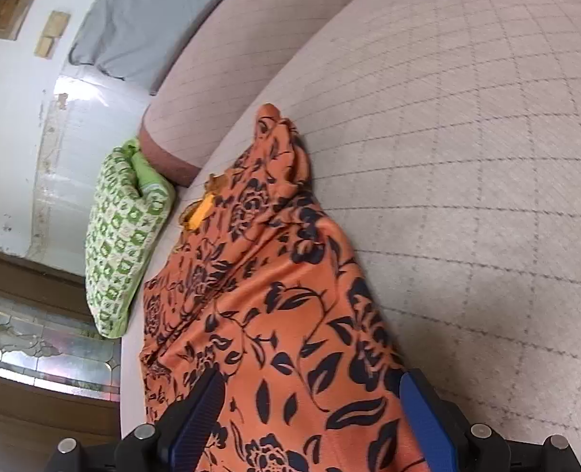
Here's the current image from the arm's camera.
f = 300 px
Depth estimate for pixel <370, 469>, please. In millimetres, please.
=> 108
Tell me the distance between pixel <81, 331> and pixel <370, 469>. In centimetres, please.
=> 141.2
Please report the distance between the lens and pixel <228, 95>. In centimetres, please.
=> 60.9
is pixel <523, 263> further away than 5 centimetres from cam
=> yes
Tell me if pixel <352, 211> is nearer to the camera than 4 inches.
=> no
